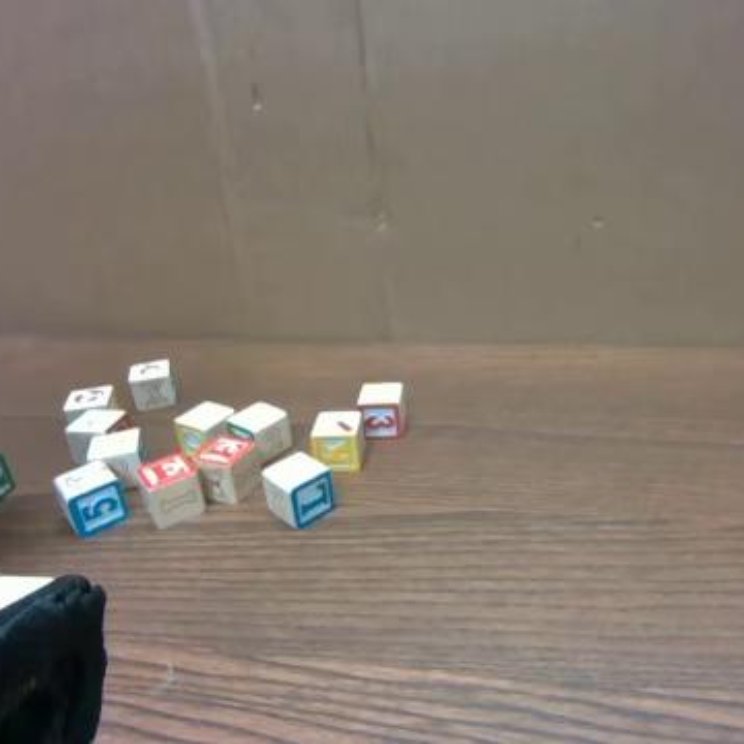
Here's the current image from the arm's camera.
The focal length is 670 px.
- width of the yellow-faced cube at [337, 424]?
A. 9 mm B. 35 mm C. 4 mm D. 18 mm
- B
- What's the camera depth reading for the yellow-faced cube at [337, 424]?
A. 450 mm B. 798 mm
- A
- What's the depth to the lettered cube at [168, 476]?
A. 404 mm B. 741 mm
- A
